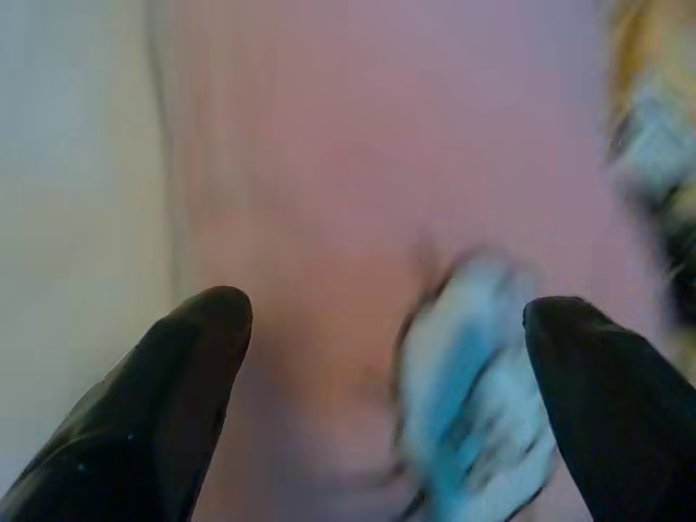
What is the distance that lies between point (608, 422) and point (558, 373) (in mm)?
16

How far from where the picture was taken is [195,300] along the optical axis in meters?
0.091

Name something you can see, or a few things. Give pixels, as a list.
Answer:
- pink fabric (326,164)

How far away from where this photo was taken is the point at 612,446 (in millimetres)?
70

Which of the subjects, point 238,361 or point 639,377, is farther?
point 238,361

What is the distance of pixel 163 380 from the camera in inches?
2.62

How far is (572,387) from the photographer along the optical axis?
81 millimetres

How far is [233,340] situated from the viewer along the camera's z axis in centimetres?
8.9

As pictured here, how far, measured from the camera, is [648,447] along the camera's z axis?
6.3 centimetres

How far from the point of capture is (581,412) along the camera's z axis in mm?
79

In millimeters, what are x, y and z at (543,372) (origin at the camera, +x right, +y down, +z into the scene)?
(41, 24, 95)

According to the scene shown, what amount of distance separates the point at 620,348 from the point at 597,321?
11mm

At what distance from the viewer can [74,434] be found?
6.1cm

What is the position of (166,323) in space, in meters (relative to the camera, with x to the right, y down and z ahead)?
(-0.034, 0.011, 0.080)

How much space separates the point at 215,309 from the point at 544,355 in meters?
0.069

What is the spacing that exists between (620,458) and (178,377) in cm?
7.0

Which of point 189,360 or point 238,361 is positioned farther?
point 238,361
